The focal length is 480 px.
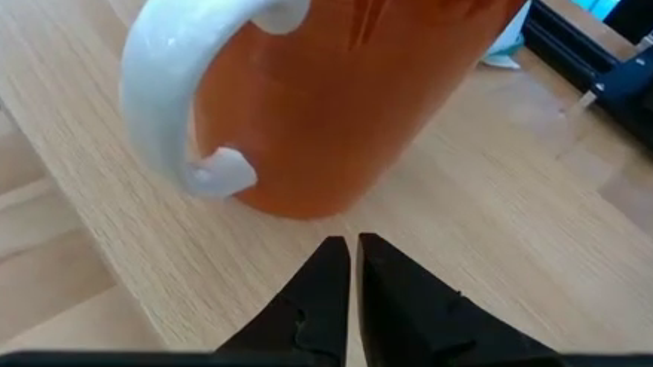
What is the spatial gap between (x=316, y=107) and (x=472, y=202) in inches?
4.40

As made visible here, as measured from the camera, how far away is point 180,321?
0.477 ft

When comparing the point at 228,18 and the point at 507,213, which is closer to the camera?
the point at 228,18

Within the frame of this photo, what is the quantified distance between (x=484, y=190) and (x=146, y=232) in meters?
0.145

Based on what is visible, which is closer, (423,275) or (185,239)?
(423,275)

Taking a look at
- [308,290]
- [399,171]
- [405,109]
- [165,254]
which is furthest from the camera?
[399,171]

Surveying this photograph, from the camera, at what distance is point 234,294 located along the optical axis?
0.155 metres

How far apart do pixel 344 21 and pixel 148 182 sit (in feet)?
0.328

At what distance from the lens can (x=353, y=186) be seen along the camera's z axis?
0.168 metres

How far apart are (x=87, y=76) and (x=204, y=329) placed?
0.116 metres

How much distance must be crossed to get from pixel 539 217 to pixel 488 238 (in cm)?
3.4

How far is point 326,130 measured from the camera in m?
0.135

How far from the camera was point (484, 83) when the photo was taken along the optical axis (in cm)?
51.7

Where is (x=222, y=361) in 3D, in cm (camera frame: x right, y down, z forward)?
(-0.8, 1.3, 3.4)

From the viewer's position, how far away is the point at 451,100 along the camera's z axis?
0.255 meters

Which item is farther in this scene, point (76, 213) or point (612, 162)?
point (612, 162)

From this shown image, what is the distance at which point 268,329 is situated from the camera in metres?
0.064

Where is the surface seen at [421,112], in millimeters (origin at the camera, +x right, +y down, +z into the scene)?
(27, -21, 142)

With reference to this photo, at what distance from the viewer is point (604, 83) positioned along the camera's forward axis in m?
0.541

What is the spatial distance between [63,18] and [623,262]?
0.887ft

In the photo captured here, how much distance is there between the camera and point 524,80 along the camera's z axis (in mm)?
542

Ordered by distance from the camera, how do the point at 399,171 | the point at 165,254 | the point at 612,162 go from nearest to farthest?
the point at 165,254 → the point at 399,171 → the point at 612,162

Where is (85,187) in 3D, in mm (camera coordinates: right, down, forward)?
(-84, 2, 161)
